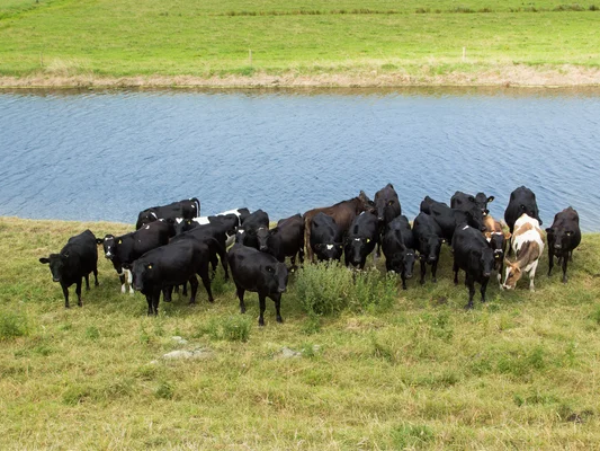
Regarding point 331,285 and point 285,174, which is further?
point 285,174

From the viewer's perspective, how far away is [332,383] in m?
10.1

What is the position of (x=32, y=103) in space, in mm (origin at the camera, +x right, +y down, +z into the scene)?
(-14586, -6649, 38287)

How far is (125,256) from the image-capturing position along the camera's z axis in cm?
1532

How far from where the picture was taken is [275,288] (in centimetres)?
1334

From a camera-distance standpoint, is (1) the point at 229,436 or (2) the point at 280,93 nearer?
(1) the point at 229,436

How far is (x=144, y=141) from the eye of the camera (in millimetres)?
30138

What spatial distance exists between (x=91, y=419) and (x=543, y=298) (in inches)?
363

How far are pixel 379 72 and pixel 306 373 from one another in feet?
108

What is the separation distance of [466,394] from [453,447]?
175 centimetres

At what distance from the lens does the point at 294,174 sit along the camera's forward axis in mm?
25472

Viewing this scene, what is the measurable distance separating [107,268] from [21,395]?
7035 millimetres

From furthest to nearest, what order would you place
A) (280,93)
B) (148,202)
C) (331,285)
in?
(280,93) → (148,202) → (331,285)

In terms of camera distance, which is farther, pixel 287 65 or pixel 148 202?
pixel 287 65

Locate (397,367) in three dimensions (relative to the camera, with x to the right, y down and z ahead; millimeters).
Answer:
(1481, 2137, 10589)

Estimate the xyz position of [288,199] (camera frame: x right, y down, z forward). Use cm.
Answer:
(-37, -87, 2314)

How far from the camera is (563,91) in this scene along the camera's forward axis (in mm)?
37034

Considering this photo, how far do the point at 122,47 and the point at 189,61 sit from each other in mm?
7586

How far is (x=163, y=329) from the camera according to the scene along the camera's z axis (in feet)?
41.5

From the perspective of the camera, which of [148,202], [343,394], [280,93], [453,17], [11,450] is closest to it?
[11,450]

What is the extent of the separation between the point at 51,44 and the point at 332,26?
69.1ft

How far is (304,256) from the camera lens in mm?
17047

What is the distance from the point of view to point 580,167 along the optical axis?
983 inches
